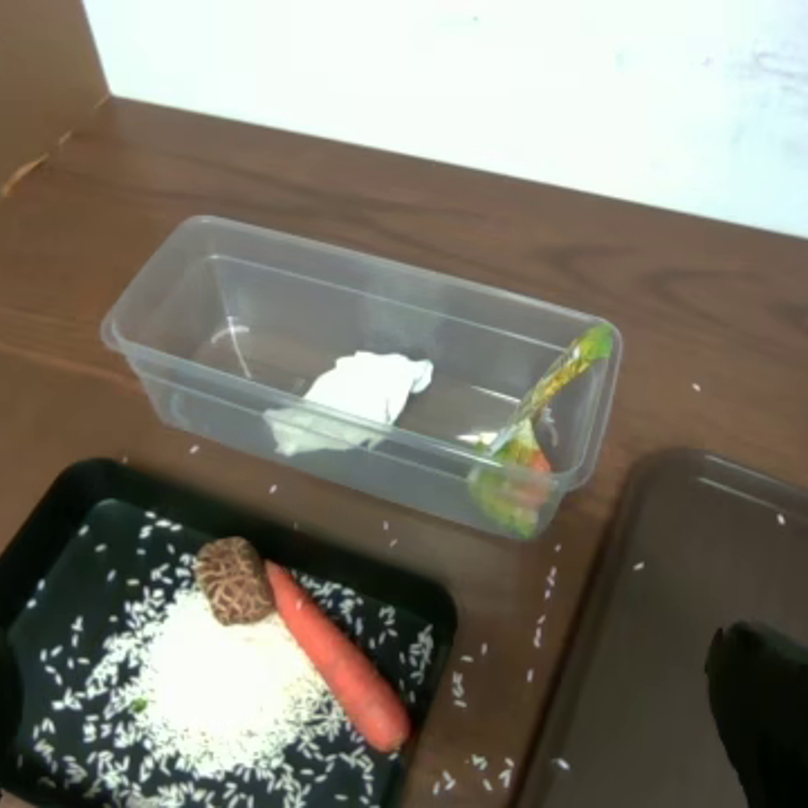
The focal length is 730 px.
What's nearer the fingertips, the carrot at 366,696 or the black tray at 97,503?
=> carrot
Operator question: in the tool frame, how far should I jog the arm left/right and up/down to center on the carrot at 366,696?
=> left by 0.1 cm, down by 24.6 cm
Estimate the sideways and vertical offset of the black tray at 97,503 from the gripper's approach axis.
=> left by 18.5 cm, down by 20.6 cm
